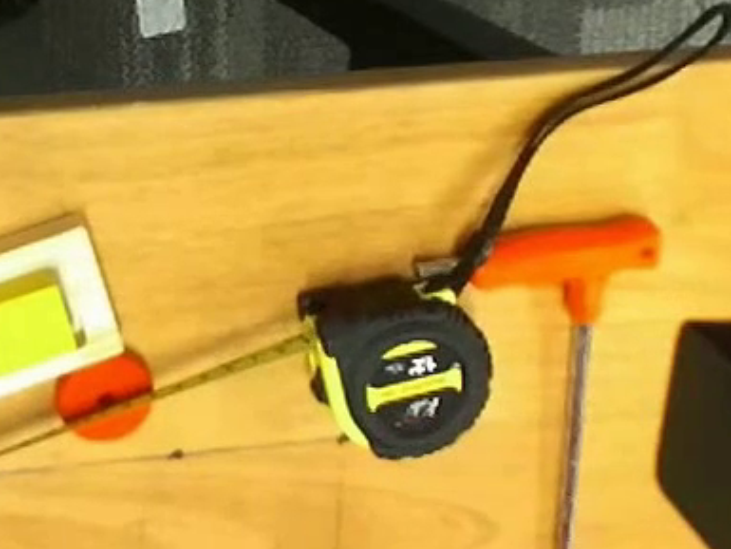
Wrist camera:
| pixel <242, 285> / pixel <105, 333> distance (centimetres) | 5.6 |
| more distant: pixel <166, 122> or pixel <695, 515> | pixel <166, 122> |
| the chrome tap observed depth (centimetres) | Can't see any chrome tap. |
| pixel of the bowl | Not in view. |
